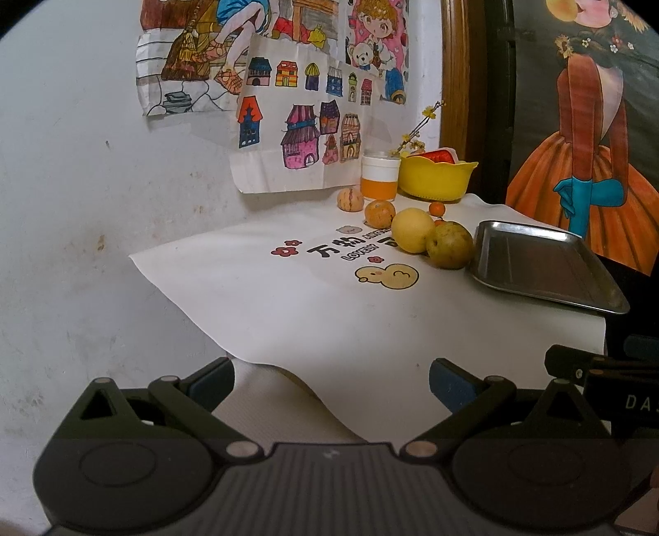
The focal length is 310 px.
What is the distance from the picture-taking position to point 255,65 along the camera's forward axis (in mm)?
354

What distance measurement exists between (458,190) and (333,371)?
1.941 ft

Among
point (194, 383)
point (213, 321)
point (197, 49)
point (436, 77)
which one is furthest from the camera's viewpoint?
point (436, 77)

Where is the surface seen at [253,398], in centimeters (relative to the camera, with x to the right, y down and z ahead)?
(-4.6, 6.6, 16.8)

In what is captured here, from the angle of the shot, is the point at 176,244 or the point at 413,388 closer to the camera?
the point at 413,388

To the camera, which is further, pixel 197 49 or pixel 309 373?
pixel 197 49

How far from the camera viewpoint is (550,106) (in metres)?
0.626

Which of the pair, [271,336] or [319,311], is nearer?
[271,336]

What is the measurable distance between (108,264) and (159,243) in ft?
0.253

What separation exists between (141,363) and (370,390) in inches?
14.68

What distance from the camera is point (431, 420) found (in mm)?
153

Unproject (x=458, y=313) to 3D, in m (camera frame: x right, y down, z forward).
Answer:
(0.110, 0.024, 0.248)

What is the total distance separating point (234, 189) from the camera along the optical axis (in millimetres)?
422

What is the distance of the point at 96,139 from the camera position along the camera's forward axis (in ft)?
0.801

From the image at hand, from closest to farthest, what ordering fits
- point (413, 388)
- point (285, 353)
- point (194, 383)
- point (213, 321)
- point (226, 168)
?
point (194, 383) < point (413, 388) < point (285, 353) < point (213, 321) < point (226, 168)

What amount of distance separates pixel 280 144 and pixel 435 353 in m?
0.397

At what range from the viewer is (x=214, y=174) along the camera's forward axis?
38.7 cm

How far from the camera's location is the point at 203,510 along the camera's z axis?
0.040 metres

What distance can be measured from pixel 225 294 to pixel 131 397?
19.1cm

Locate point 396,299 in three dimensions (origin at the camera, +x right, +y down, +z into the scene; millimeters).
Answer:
(57, 12, 268)

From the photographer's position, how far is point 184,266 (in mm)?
307

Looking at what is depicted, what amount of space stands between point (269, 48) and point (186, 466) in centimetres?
50.2

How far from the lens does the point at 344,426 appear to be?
153 millimetres
